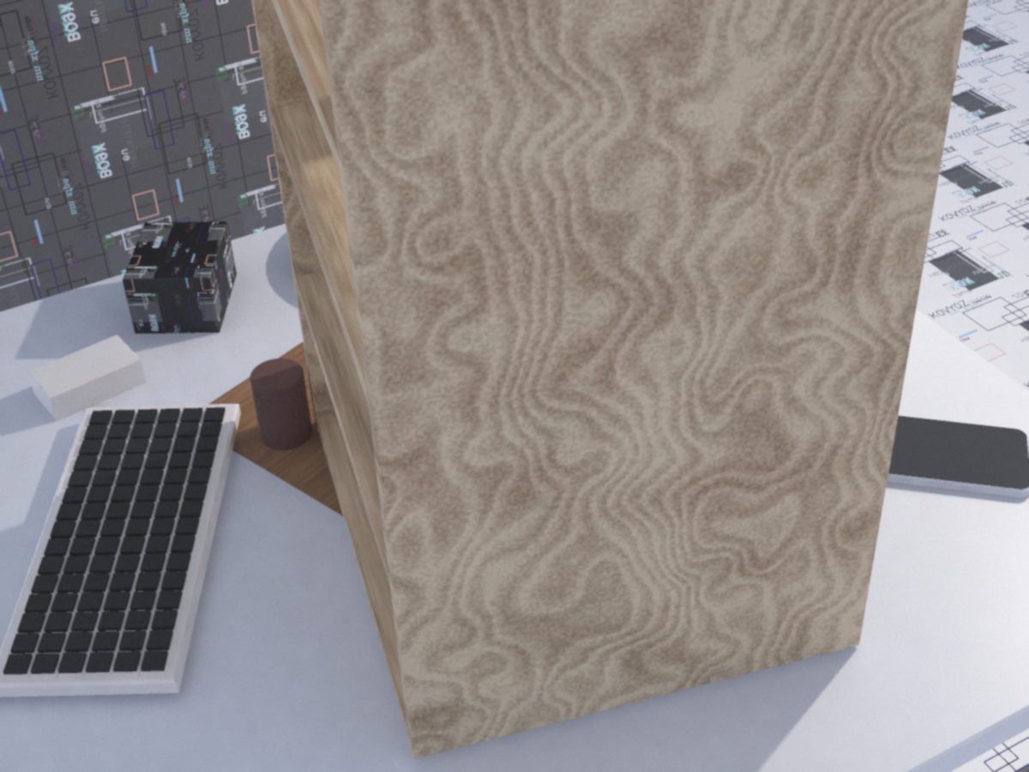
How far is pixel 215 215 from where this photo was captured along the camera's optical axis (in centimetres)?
164.3

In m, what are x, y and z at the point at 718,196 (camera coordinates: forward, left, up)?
(0.764, -0.105, 0.098)

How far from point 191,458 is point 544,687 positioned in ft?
1.263

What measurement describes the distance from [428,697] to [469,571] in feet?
0.355

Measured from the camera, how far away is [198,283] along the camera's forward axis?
4.312 feet

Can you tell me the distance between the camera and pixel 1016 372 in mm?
2625

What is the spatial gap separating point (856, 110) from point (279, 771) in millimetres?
554

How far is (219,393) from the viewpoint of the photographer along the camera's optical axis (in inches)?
50.38

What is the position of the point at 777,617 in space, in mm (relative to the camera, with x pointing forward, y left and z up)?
(988, -176, -154)

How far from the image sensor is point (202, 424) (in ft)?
3.995

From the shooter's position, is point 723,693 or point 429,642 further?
point 723,693

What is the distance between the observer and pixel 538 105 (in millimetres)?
702

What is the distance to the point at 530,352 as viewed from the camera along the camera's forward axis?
0.791 m

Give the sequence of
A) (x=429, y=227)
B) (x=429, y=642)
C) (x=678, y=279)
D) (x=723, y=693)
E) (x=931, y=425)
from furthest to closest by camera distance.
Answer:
(x=931, y=425) → (x=723, y=693) → (x=429, y=642) → (x=678, y=279) → (x=429, y=227)

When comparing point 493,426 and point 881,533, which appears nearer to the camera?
point 493,426

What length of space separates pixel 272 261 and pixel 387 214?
74.6 cm

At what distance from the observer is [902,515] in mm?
1135

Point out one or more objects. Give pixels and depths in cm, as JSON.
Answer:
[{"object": "keyboard", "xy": [122, 554], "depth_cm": 110.6}, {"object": "phone", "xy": [960, 456], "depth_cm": 117.3}]
